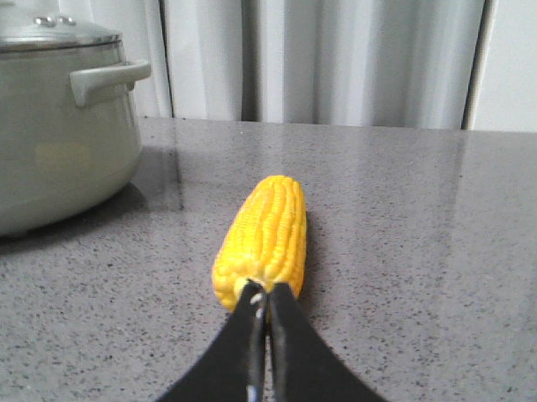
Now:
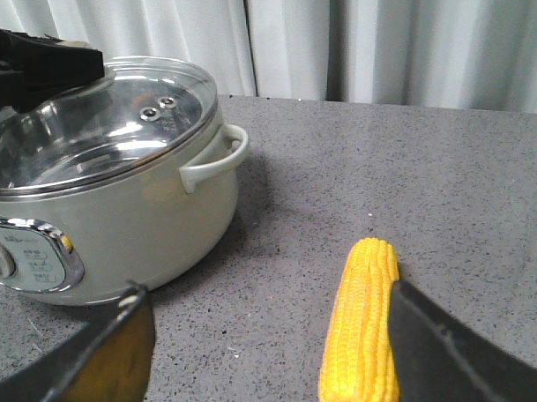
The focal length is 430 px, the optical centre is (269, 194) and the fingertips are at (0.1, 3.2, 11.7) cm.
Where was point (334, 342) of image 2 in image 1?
[233, 229]
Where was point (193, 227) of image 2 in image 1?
[83, 155]
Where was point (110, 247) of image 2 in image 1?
out of view
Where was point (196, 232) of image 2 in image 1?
[86, 162]
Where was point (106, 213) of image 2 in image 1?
out of view
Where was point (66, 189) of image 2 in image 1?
out of view
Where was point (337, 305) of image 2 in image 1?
[239, 212]
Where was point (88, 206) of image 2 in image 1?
out of view
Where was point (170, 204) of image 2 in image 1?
[56, 113]
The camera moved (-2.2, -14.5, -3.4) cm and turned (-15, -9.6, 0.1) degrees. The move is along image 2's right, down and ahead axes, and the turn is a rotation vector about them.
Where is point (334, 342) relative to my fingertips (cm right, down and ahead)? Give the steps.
In image 1: (233, 229)
Lens distortion: small
Corrected for the turn = (233, 229) rotated by (15, 9.6, -0.1) degrees = (306, 115)
Parallax in y = 115 - 342 = -227 px
Pixels from centre = 115 - 194 = -79 px
Depth = (focal length * move down - pixels from centre * move ahead) / parallax = (430 * (-14.5) - (-79) * (-3.4)) / (-227) = (-6235 - 268.6) / (-227) = -6503.6 / (-227) = 28.7 cm
Right of the camera = (x - centre x) * depth / focal length = (334 - 269) * 28.7 / 430 = 4.3 cm
Down from the camera = (y - centre y) * depth / focal length = (342 - 194) * 28.7 / 430 = 9.9 cm
Offset = (right, down, depth) - fingertips = (4.3, 9.9, 28.7) - (0.1, 3.2, 11.7) = (4.2, 6.7, 17.0) cm
If I closed now, would that point be between the fingertips? no
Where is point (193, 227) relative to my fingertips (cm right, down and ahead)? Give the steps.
In image 1: (83, 155)
Lens distortion: small
Corrected for the turn = (83, 155) rotated by (15, 9.6, -0.1) degrees = (155, 42)
Parallax in y = 42 - 227 = -185 px
Pixels from centre = 42 - 194 = -152 px
Depth = (focal length * move down - pixels from centre * move ahead) / parallax = (430 * (-14.5) - (-152) * (-3.4)) / (-185) = (-6235 - 516.8) / (-185) = -6751.8 / (-185) = 36.5 cm
Right of the camera = (x - centre x) * depth / focal length = (193 - 269) * 36.5 / 430 = -6.5 cm
Down from the camera = (y - centre y) * depth / focal length = (227 - 194) * 36.5 / 430 = 2.8 cm
Offset = (right, down, depth) - fingertips = (-6.5, 2.8, 36.5) - (0.1, 3.2, 11.7) = (-6.6, -0.4, 24.8) cm
If I closed now, would that point be between the fingertips? no
